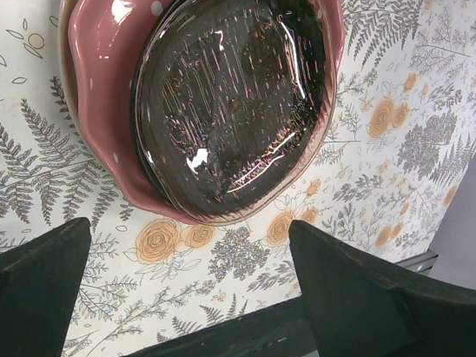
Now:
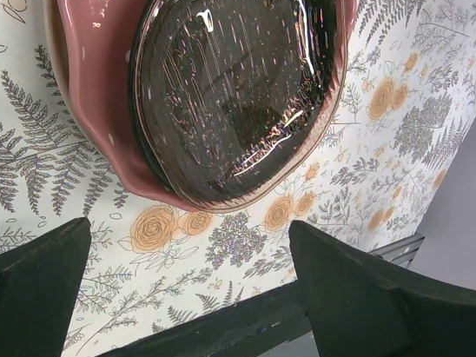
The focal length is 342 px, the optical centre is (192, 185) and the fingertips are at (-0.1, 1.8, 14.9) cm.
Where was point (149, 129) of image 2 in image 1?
[149, 150]
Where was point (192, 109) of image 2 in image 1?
[190, 130]
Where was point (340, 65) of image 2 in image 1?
[331, 89]
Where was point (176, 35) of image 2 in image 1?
[174, 65]
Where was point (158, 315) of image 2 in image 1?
[163, 325]
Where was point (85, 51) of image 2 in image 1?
[93, 81]
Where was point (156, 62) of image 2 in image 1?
[156, 90]
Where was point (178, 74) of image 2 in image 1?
[176, 99]
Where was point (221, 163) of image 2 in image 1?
[219, 180]
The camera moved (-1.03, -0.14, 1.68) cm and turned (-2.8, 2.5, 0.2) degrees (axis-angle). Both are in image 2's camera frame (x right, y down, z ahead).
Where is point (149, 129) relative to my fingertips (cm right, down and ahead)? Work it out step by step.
In image 1: (149, 150)
Lens distortion: small
With the camera's turn undone = (149, 150) rotated by (2.8, -2.5, -0.2) degrees = (133, 133)
Shift in x = 133 - 149 = -16 px
Pixels from centre = 133 - 192 = -59 px
Depth = (focal length * move right - pixels from centre * move ahead) / shift = (342 * (-1.03) - (-59) * 1.68) / (-16) = (-352.26 - (-99.12)) / (-16) = -253.14 / (-16) = 15.8 cm
Right of the camera = (x - centre x) * depth / focal length = (149 - 192) * 15.8 / 342 = -2.0 cm
Down from the camera = (y - centre y) * depth / focal length = (129 - 185) * 15.8 / 342 = -2.6 cm
From the fingertips = (right, down, depth) - fingertips = (-2.0, -2.6, 15.8) - (-0.1, 1.8, 14.9) = (-1.9, -4.4, 0.9) cm
Between the fingers? no
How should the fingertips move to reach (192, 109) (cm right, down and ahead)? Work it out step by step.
In image 1: (190, 130)
Lens distortion: small
With the camera's turn undone = (190, 130) rotated by (2.8, -2.5, -0.2) degrees = (175, 113)
Shift in x = 175 - 192 = -17 px
Pixels from centre = 175 - 192 = -17 px
Depth = (focal length * move right - pixels from centre * move ahead) / shift = (342 * (-1.03) - (-17) * 1.68) / (-17) = (-352.26 - (-28.56)) / (-17) = -323.7 / (-17) = 19.0 cm
Right of the camera = (x - centre x) * depth / focal length = (192 - 192) * 19.0 / 342 = 0.0 cm
Down from the camera = (y - centre y) * depth / focal length = (109 - 185) * 19.0 / 342 = -4.2 cm
From the fingertips = (right, down, depth) - fingertips = (0.0, -4.2, 19.0) - (-0.1, 1.8, 14.9) = (0.1, -6.0, 4.1) cm
Between the fingers? no
